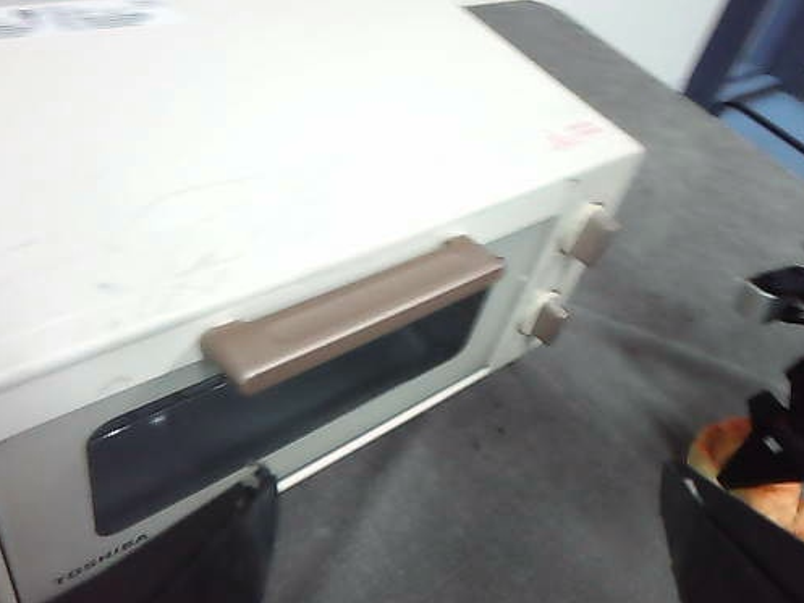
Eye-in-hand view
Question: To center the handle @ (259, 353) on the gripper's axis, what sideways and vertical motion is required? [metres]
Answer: 0.077 metres left and 0.036 metres down

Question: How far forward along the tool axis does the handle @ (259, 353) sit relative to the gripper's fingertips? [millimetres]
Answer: About 137 millimetres

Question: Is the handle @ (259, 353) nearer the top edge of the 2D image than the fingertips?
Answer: Yes

